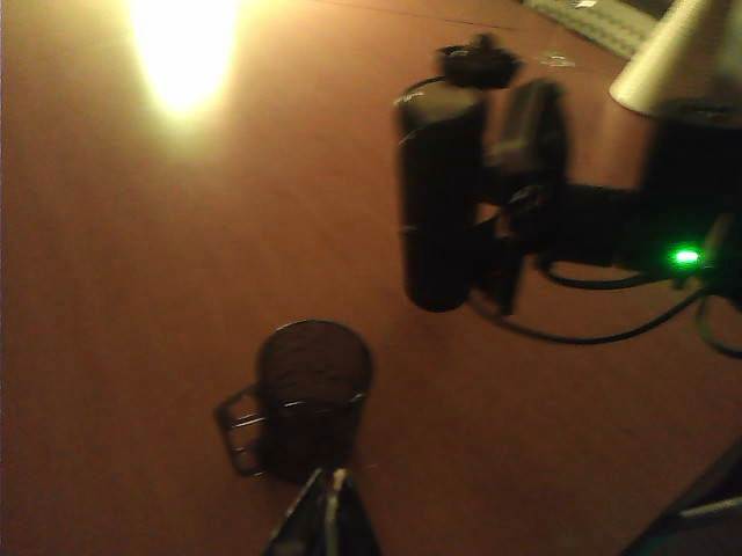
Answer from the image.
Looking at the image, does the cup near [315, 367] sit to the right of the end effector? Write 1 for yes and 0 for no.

0

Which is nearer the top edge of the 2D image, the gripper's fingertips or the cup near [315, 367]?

The cup near [315, 367] is nearer the top of the 2D image than the gripper's fingertips.

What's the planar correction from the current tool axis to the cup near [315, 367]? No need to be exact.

The gripper should go 4 cm left and 17 cm down.

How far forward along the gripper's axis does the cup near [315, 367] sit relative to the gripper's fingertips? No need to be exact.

It's 24 cm.

